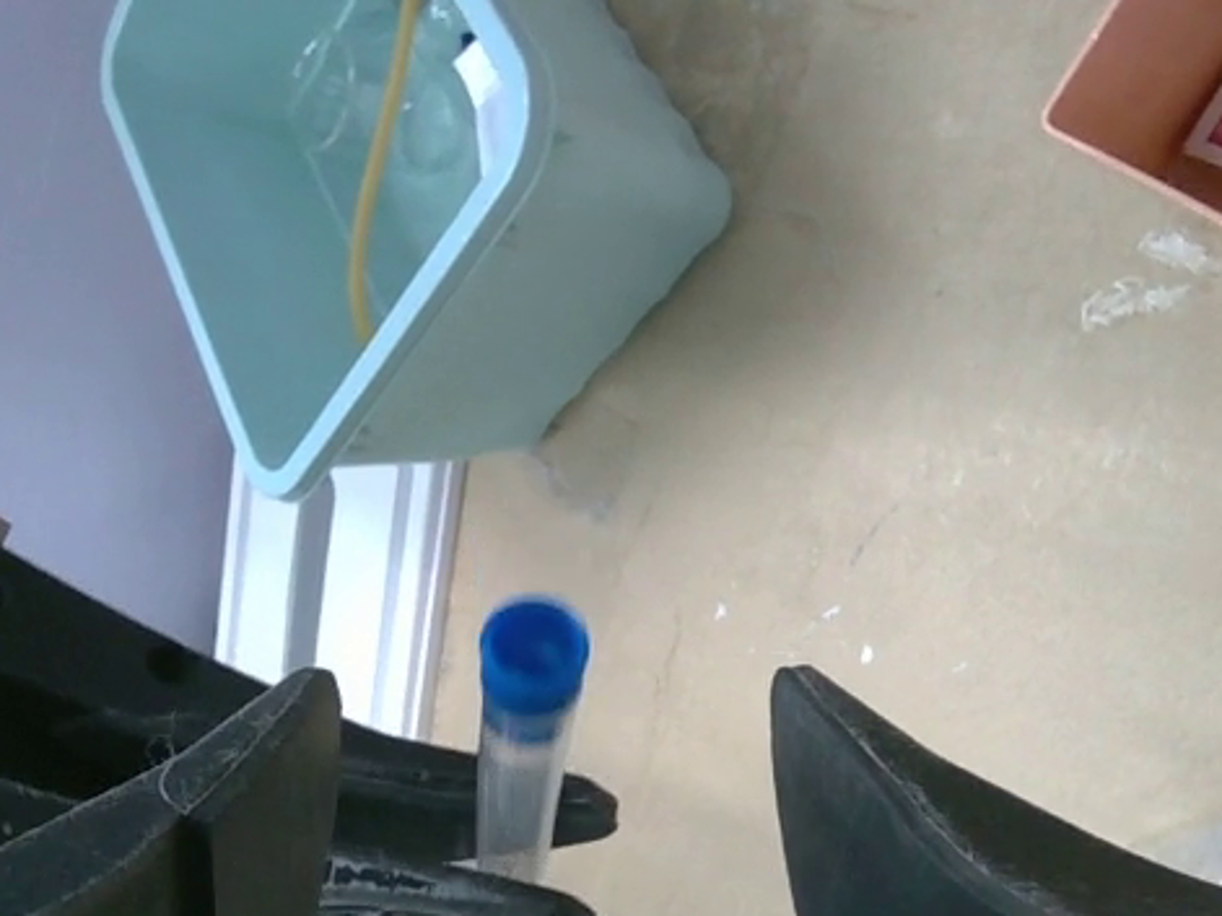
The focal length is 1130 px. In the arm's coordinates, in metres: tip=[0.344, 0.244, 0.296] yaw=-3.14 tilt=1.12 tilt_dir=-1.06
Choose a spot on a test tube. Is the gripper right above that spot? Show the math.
Test tube: pixel (533, 642)
Spot straight below the gripper: (1210, 621)
Error right in the picture ~ 0.009 m, after correcting for the viewing angle (in raw pixels, the point is left of the landing spot)
Error up in the picture ~ 0.007 m
Picture right, in the arm's axes = (cos(yaw), sin(yaw)) = (cos(-3.14), sin(-3.14)) = (-1.000, -0.002)
Picture up, in the arm's axes = (-sin(yaw), cos(yaw)) = (0.002, -1.000)
Move = error right * picture right + error up * picture up = 0.009 * (-1.000, -0.002) + 0.007 * (0.002, -1.000) = (-0.009, -0.007) m
New position = tip + move = (0.344, 0.244) + (-0.009, -0.007) = (0.335, 0.237) m
Length of the move = sqrt((-0.009)**2 + (-0.007)**2) = 0.011 m
Lined up (within 0.02 m)? 0.011 < 0.02, so yes
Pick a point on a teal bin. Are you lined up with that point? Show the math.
Teal bin: pixel (587, 214)
Spot straight below the gripper: (1210, 621)
Error right in the picture ~ -0.173 m
Error up in the picture ~ 0.143 m
Picture right, in the arm's axes = (cos(yaw), sin(yaw)) = (cos(-3.14), sin(-3.14)) = (-1.000, -0.002)
Picture up, in the arm's axes = (-sin(yaw), cos(yaw)) = (0.002, -1.000)
Move = error right * picture right + error up * picture up = -0.173 * (-1.000, -0.002) + 0.143 * (0.002, -1.000) = (0.173, -0.143) m
New position = tip + move = (0.344, 0.244) + (0.173, -0.143) = (0.517, 0.101) m
Length of the move = sqrt(0.173**2 + (-0.143)**2) = 0.224 m
Lined up (within 0.02 m)? 0.224 >= 0.02, so no
